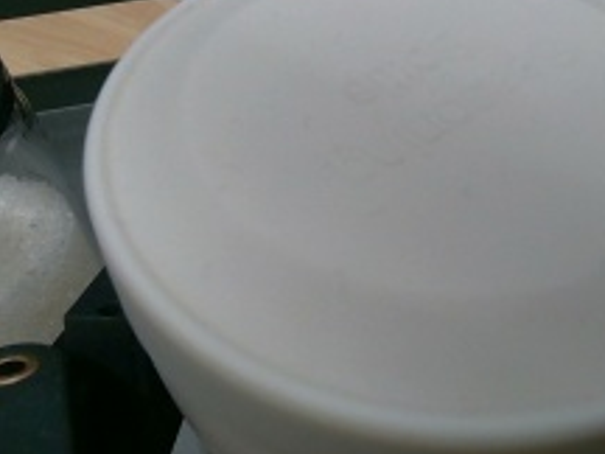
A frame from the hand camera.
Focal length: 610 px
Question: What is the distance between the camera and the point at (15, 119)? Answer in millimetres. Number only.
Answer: 134

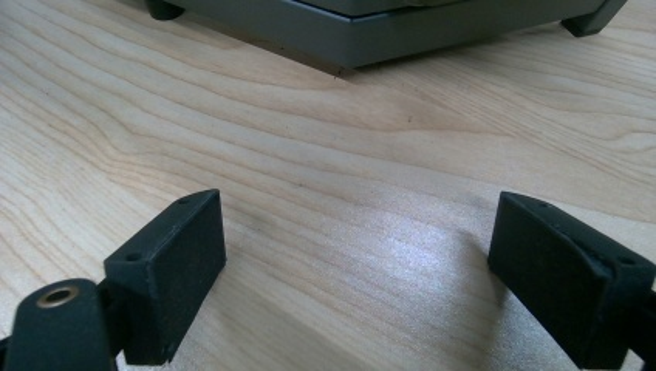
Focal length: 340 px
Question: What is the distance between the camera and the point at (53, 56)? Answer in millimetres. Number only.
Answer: 118

